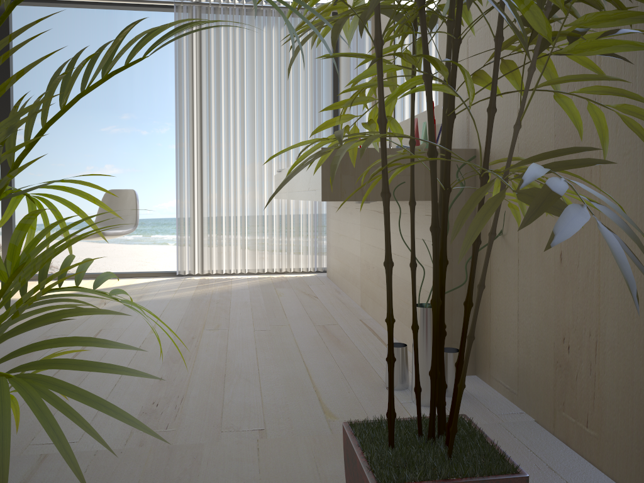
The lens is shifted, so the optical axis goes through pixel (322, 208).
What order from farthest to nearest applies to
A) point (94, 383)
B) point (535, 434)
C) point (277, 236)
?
point (277, 236)
point (94, 383)
point (535, 434)

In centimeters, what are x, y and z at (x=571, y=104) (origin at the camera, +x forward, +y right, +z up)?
(83, 37, 15)

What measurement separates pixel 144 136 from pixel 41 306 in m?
11.6

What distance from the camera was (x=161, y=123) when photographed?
46.5ft

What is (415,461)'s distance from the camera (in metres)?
0.73

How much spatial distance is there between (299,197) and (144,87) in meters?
12.7

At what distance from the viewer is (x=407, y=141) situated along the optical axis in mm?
2651

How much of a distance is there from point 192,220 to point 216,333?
1.81 metres

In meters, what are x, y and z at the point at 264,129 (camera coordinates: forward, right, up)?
(4.25, -0.44, 0.60)

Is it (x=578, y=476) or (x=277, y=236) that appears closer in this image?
(x=578, y=476)

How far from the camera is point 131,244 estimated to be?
46.1 ft

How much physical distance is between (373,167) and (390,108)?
0.94 m

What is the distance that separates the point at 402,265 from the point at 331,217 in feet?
5.79

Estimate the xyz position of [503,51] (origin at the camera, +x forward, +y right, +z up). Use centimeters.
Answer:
(169, 55, 47)

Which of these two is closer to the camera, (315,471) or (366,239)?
(315,471)

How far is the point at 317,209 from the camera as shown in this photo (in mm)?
4367

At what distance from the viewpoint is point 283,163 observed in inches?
169

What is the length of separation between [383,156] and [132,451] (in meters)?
1.07

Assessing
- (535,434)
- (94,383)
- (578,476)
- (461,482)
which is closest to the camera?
(461,482)

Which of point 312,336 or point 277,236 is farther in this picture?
point 277,236

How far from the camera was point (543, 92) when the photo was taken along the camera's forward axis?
1.47 m

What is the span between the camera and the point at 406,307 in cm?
224

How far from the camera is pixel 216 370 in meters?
1.97
